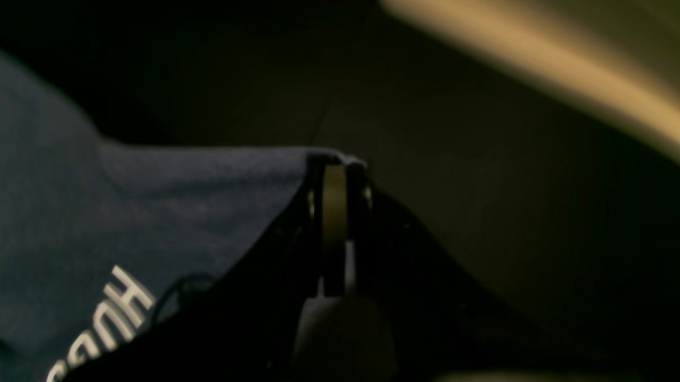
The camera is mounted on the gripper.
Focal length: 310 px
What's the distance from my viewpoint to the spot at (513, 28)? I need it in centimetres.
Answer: About 42.8 cm.
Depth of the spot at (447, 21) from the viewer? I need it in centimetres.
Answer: Its depth is about 40.6 cm.
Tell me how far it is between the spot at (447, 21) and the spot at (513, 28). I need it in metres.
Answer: I'd say 0.104 m.
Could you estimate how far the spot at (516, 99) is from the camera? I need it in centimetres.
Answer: Estimated at 39.1 cm.
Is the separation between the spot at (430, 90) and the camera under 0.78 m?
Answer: Yes
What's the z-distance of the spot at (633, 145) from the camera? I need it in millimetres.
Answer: The camera is 408 mm from the spot at (633, 145).
